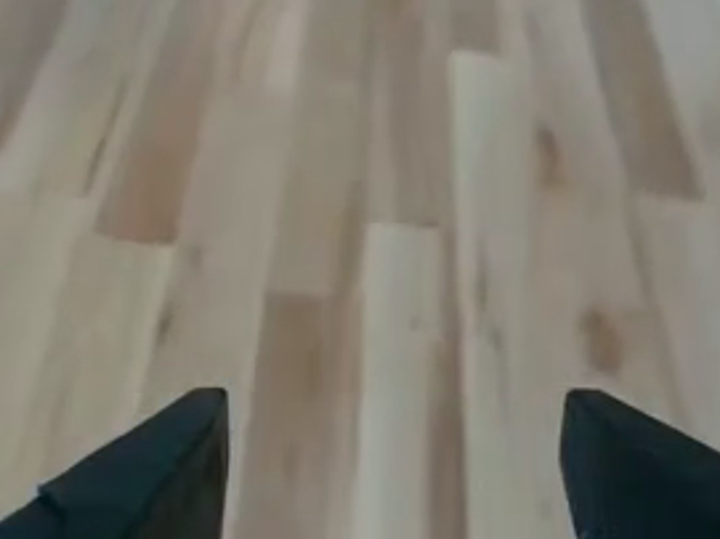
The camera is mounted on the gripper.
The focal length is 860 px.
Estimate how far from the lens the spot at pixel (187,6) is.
The spot at pixel (187,6) sits 50.1 centimetres from the camera.

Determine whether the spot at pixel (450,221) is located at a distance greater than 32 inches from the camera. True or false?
False.

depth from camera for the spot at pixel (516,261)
From where the picture was taken, the spot at pixel (516,261) is about 40.3 centimetres away.

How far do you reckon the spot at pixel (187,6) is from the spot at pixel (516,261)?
The segment joining the spot at pixel (187,6) and the spot at pixel (516,261) has a length of 24.9 centimetres.

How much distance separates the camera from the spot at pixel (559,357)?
Looking through the camera, the spot at pixel (559,357) is about 37.2 centimetres away.

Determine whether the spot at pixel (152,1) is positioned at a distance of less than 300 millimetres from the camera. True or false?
False.

